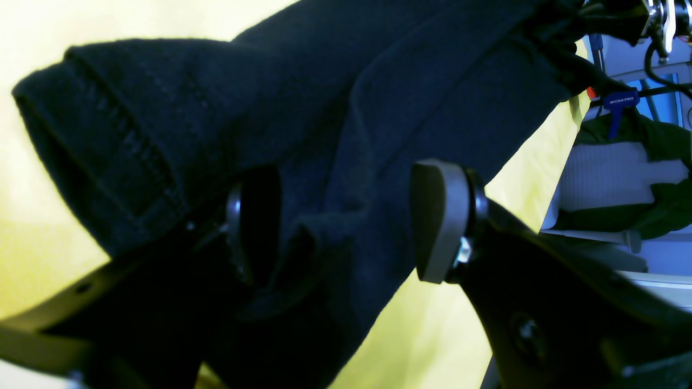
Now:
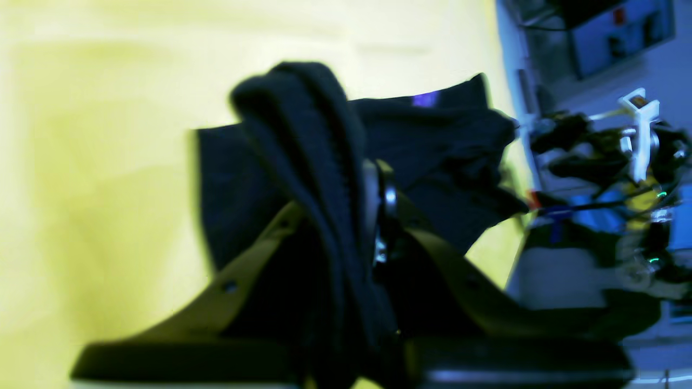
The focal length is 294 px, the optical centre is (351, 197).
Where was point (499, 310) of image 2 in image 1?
on the gripper
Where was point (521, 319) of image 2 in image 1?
on the gripper
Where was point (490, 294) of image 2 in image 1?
on the gripper
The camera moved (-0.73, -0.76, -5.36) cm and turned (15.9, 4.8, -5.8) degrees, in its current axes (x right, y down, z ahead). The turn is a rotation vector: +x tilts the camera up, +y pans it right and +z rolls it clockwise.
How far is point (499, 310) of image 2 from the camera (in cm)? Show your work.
In image 1: it moves with the camera, so can't triangulate
Depth by eye ≈ 6.0 cm
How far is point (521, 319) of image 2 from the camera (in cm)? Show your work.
In image 1: it moves with the camera, so can't triangulate
Depth by eye ≈ 5.8 cm
